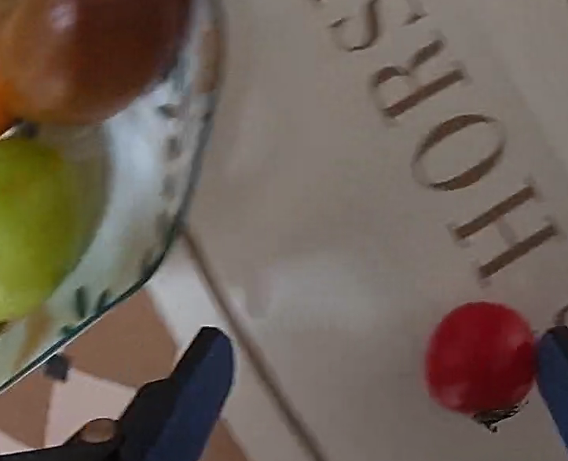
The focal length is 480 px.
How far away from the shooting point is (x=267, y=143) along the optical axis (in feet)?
0.50

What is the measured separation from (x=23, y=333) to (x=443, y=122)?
0.17 m

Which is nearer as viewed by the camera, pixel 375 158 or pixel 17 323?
pixel 375 158

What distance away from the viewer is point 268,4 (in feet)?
0.50

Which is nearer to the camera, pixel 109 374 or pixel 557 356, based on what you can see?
pixel 557 356

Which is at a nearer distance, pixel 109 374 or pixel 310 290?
pixel 310 290

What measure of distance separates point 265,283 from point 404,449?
0.230 feet

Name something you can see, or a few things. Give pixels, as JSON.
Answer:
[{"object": "glass plate", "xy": [191, 156]}]

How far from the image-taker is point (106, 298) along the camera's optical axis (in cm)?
13.7

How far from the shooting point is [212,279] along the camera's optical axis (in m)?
0.16

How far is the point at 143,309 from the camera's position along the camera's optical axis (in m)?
0.17

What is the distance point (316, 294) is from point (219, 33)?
0.269 feet

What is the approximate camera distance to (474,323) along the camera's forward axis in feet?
0.39

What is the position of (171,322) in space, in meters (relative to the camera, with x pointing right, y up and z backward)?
(-0.040, -0.032, -0.163)

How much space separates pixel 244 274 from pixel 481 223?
75 mm

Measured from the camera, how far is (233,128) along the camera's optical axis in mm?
155

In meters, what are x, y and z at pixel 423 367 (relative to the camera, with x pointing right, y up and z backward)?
(0.041, -0.043, -0.139)

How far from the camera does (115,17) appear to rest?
0.11m
